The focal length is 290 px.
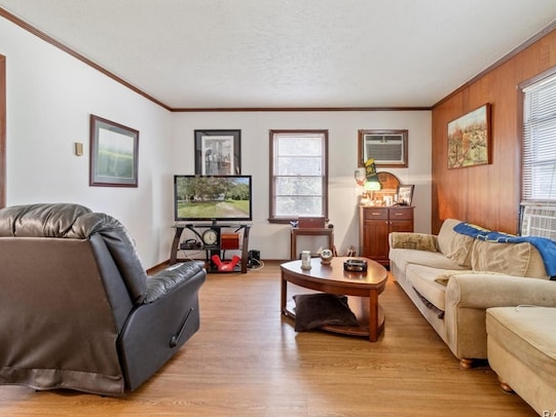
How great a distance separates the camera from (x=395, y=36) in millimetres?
2505

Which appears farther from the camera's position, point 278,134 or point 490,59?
point 278,134

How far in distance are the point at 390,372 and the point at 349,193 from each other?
3222 mm

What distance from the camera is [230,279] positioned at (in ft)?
13.2

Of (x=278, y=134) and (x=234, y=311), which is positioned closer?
(x=234, y=311)

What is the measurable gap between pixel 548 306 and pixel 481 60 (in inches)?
98.6

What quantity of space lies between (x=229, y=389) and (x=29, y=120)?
2.69 meters

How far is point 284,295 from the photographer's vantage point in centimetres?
284

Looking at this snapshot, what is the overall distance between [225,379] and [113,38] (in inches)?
118

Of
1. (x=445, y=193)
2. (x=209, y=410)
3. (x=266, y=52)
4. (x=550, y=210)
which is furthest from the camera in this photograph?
(x=445, y=193)

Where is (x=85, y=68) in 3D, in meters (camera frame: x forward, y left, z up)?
(3.18, 2.00, 1.47)

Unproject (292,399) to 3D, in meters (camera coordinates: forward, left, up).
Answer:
(1.69, -0.09, -1.10)

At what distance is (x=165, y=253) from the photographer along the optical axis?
4.88 m

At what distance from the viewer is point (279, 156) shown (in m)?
4.94

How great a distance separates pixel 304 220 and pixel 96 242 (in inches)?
131

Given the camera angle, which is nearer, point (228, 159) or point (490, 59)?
point (490, 59)

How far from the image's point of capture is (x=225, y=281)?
3.93m

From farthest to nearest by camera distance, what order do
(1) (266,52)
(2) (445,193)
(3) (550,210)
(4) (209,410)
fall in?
(2) (445,193) → (1) (266,52) → (3) (550,210) → (4) (209,410)

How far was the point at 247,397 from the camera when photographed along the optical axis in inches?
67.7

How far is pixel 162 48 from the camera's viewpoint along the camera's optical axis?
2.88m

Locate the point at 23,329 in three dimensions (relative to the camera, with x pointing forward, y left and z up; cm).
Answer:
(169, 139, -66)

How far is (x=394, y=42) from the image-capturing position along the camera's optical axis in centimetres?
261

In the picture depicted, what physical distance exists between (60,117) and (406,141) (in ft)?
14.9
